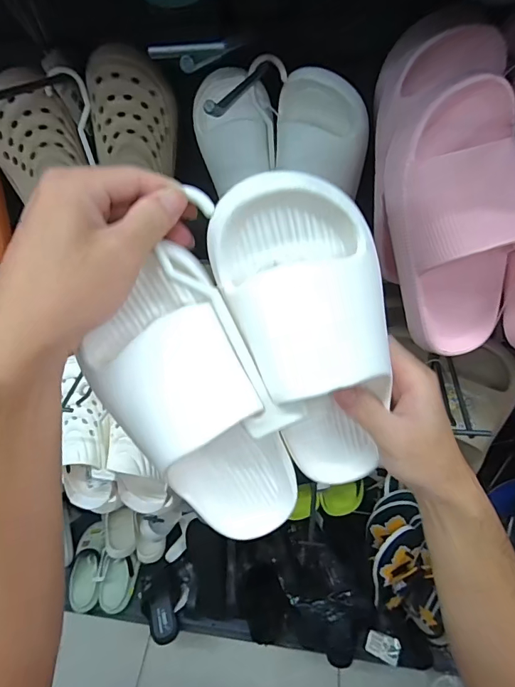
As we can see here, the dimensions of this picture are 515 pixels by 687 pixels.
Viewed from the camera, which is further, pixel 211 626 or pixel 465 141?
pixel 211 626

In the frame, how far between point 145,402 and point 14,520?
0.297 feet

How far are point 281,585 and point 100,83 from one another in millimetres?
1343

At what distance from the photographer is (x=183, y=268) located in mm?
259

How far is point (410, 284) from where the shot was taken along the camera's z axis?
387 mm

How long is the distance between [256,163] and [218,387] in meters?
0.37

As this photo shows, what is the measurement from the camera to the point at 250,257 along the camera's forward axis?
265mm

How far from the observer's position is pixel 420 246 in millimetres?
353

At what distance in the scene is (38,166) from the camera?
0.54 m

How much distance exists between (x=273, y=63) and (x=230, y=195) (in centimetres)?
31.4

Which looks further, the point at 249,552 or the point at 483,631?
the point at 249,552

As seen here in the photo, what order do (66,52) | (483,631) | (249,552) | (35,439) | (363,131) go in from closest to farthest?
(35,439) < (483,631) < (363,131) < (66,52) < (249,552)

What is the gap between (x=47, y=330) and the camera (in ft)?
0.65

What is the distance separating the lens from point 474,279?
39.4 cm

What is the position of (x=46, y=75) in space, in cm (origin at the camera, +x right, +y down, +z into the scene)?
(-25.7, -32.6, 50.7)

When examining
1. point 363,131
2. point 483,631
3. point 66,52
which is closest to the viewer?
point 483,631

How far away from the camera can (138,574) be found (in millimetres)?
1412

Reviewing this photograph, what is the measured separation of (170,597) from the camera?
1338 millimetres

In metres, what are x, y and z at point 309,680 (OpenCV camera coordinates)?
(0.169, 1.103, 1.362)

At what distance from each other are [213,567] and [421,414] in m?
1.21

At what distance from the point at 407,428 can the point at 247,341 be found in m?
0.14

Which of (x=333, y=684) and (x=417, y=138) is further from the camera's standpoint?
(x=333, y=684)

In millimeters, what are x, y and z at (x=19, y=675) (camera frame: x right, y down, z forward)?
(-129, 180, 225)
